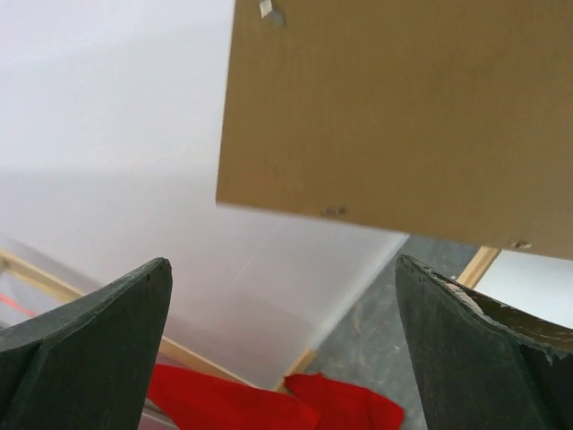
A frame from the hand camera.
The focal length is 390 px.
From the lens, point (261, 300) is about 75.3 centimetres away.
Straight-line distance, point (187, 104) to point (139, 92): 7.3 centimetres.
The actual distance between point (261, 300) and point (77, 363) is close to 68.5 centimetres.
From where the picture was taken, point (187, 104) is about 61.6 centimetres away.
